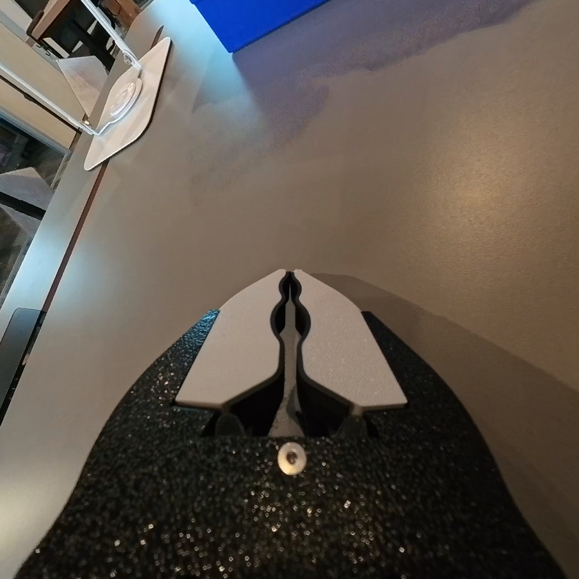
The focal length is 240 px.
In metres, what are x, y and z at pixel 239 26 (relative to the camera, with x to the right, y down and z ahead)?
(-0.053, -0.281, 0.260)

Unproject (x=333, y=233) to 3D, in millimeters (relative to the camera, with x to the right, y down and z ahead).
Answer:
(28, -35, 154)

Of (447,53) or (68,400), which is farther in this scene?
(68,400)

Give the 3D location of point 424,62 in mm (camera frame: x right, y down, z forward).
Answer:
(89, -150, 161)

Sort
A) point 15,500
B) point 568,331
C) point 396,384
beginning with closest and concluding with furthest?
point 396,384
point 568,331
point 15,500

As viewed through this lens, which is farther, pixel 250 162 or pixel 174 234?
pixel 174 234

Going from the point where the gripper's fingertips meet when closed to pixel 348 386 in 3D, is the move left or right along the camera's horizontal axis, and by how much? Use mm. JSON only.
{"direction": "right", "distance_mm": 16}

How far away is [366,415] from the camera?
0.204 feet

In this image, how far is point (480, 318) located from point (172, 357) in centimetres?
12.5

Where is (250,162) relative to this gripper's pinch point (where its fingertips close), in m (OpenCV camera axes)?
(-0.035, -0.102, 0.070)

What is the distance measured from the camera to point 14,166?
358.5cm

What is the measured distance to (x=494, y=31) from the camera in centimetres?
14.4

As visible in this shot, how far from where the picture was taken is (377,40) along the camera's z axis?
186 millimetres

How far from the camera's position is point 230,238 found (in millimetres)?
196

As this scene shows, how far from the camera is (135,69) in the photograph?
418 mm

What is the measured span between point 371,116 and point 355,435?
194mm

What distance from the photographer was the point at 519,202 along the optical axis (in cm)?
11.3

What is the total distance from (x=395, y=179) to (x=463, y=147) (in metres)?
0.036

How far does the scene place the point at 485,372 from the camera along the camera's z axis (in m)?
0.101

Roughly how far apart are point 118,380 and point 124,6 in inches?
150.67

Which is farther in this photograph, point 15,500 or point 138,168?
point 138,168

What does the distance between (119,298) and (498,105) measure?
0.324 metres

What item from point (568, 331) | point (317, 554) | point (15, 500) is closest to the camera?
point (317, 554)

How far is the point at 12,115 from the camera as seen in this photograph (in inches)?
102.78

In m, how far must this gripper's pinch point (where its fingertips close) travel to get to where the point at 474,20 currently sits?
0.198

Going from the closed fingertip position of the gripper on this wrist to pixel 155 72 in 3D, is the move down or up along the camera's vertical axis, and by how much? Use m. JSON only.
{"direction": "up", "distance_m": 0.330}

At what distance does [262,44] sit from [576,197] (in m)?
0.316
